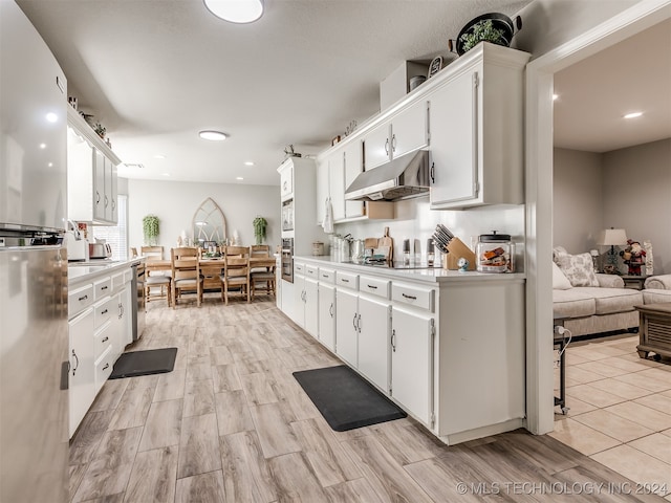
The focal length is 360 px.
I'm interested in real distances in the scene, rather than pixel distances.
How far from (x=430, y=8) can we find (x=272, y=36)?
3.43 feet

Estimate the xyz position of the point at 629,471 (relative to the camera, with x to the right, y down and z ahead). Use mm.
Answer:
(1412, 1055, 1744)

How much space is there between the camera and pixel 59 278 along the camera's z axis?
1158 millimetres

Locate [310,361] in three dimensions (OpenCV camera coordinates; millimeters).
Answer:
(-229, 1019, 3379)

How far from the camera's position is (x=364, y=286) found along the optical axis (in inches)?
107

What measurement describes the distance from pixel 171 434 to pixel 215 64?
8.64ft

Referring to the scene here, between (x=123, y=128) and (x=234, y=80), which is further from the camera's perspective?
(x=123, y=128)

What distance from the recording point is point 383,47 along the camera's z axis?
265cm

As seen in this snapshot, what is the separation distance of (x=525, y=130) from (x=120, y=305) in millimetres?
3458

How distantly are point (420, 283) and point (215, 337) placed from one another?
2979 millimetres

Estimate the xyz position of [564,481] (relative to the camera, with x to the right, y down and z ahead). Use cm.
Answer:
(105, 105, 167)

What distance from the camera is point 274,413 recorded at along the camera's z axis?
7.68 feet

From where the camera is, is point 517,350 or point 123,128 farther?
point 123,128

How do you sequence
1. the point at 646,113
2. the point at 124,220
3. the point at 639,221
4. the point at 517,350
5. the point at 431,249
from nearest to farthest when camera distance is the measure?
the point at 517,350 < the point at 431,249 < the point at 646,113 < the point at 639,221 < the point at 124,220

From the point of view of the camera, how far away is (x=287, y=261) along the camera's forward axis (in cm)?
505

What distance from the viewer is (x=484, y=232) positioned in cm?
243

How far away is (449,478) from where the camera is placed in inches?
66.8

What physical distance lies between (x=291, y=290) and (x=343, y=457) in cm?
311

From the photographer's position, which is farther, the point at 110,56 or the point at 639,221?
the point at 639,221

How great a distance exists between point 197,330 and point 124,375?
1600mm

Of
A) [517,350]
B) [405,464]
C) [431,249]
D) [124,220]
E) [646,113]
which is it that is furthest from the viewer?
[124,220]

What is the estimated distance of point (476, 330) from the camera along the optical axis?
2012mm

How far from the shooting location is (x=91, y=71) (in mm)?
2928
